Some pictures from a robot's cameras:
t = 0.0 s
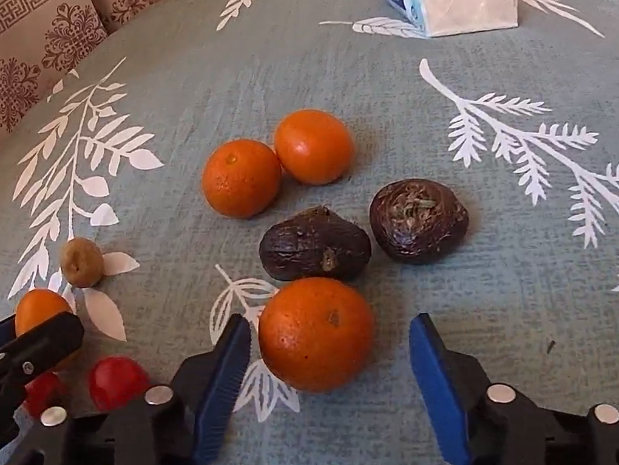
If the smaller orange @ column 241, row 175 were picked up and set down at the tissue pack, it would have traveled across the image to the right.
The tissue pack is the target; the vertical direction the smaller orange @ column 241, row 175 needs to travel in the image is up.
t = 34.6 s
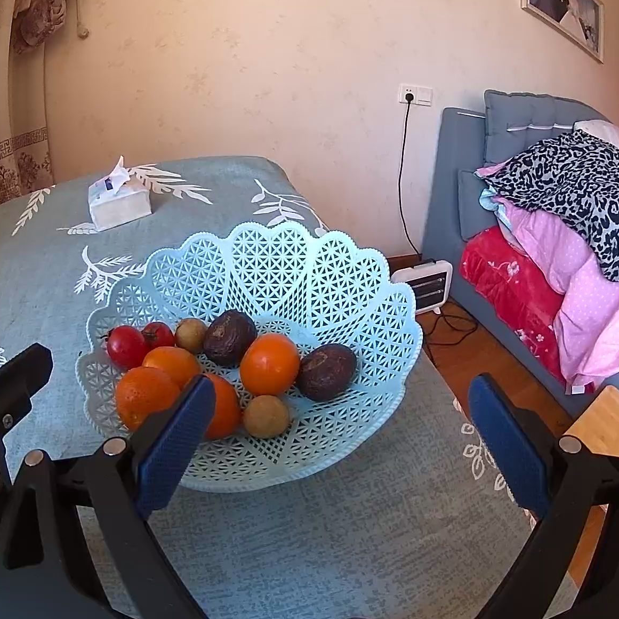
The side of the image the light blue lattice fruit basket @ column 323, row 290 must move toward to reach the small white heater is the right.
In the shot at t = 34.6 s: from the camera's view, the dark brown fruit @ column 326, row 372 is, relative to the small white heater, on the left.
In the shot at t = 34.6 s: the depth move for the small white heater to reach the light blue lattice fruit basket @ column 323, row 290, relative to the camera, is closer
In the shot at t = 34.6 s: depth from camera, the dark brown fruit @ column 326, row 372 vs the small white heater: closer
